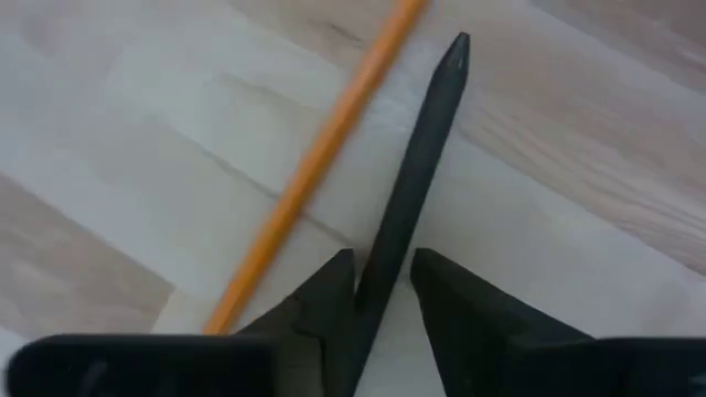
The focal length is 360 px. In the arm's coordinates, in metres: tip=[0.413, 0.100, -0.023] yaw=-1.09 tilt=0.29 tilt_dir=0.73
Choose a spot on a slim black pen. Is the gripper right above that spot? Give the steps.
Slim black pen: pixel (414, 175)
Going straight down, the gripper lands at: (390, 261)
Gap right in the picture ≈ 0.006 m
Gap up in the picture ≈ 0.026 m
Picture right, in the arm's axes = (cos(yaw), sin(yaw)) = (cos(-1.09), sin(-1.09)) = (0.462, -0.887)
Picture up, in the arm's axes = (-sin(yaw), cos(yaw)) = (0.887, 0.462)
Move = gap right × picture right + gap up × picture up = 0.006 × (0.462, -0.887) + 0.026 × (0.887, 0.462) = (0.026, 0.007) m
Goal = tip + move = (0.413, 0.100) + (0.026, 0.007) = (0.439, 0.107) m
Distance to move = √(0.026² + 0.007²) = 0.027 m
Lined up (within 0.02 m)? 0.027 ≥ 0.02, so no
